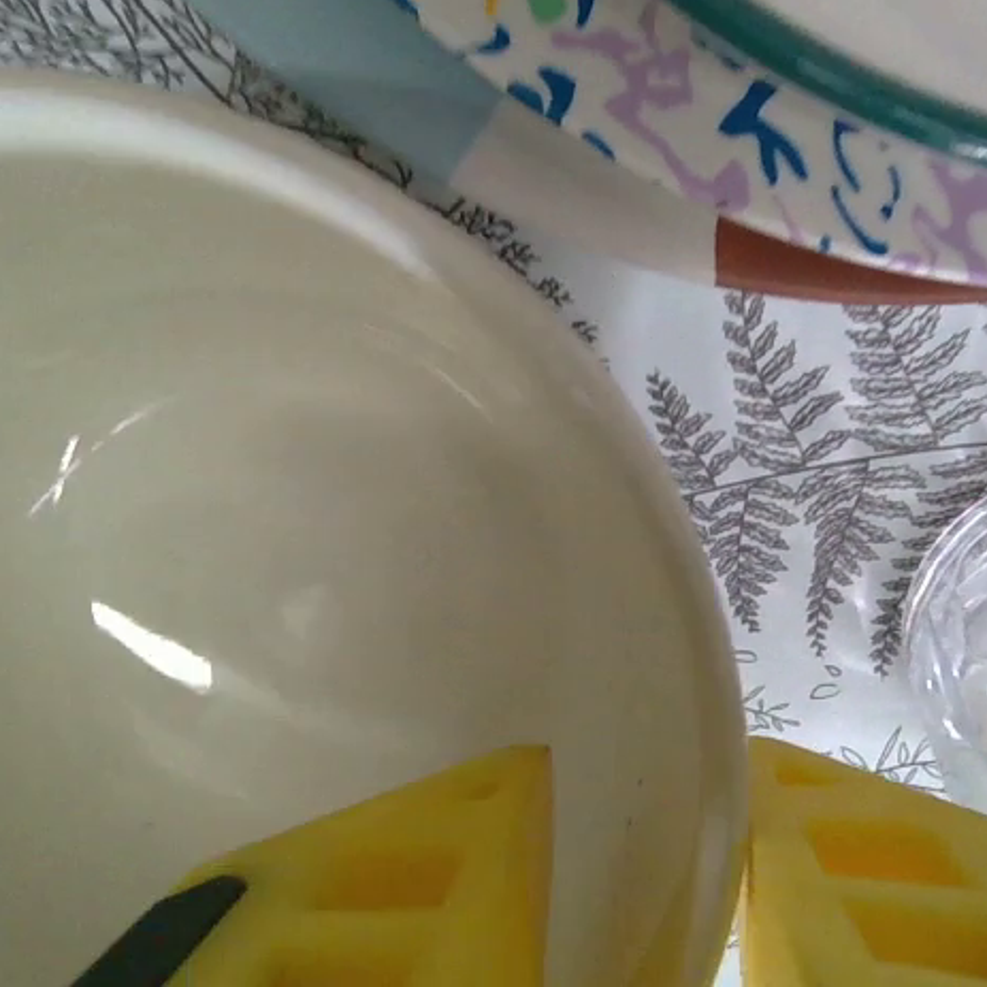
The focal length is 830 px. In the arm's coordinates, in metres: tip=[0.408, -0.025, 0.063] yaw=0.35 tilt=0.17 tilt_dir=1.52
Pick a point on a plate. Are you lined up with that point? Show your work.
Plate: at (580, 39)
Spot straight below the gripper: (635, 780)
Offset right in the picture ≈ -0.003 m
Offset up in the picture ≈ 0.080 m
Picture right, in the arm's axes = (cos(yaw), sin(yaw)) = (cos(0.35), sin(0.35)) = (0.939, 0.343)
Picture up, in the arm's axes = (-sin(yaw), cos(yaw)) = (-0.343, 0.939)
Move = offset right × picture right + offset up × picture up = -0.003 × (0.939, 0.343) + 0.080 × (-0.343, 0.939) = (-0.030, 0.074) m
Target = tip + move = (0.408, -0.025) + (-0.030, 0.074) = (0.378, 0.049) m
Distance to move = √((-0.030)² + 0.074²) = 0.080 m
Lined up (within 0.02 m)? 0.080 ≥ 0.02, so no
